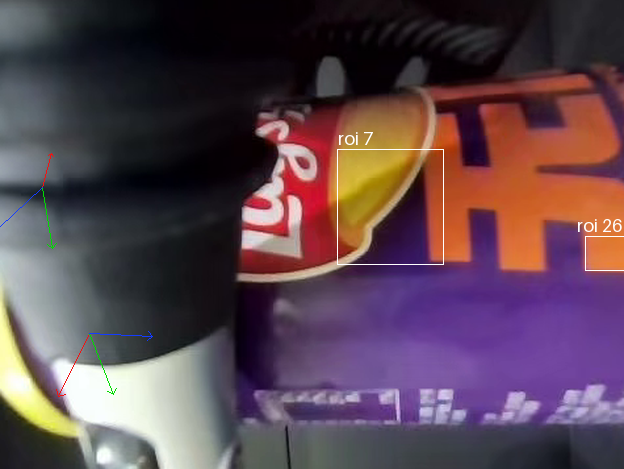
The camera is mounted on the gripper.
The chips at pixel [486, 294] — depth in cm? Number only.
6.9

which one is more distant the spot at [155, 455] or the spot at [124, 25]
spot at [155, 455]

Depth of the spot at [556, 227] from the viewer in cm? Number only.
6.9

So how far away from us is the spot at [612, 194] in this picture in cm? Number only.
6.8

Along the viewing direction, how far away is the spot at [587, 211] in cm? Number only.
6.8

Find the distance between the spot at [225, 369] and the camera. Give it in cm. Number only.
6.6

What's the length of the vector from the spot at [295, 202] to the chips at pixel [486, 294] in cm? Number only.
3.8

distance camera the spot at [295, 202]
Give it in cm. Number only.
7.5

